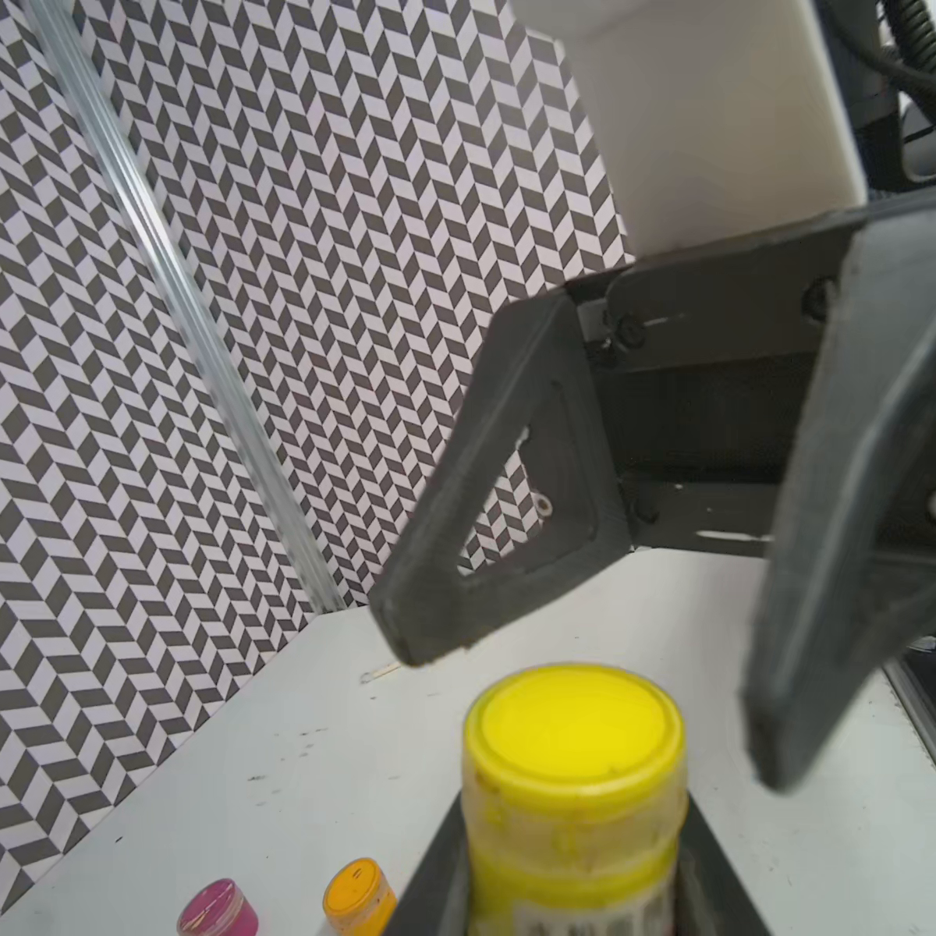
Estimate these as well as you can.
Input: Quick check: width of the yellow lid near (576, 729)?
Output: Maybe 3.0 cm.
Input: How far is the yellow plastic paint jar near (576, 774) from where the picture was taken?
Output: Somewhere near 6.5 cm.
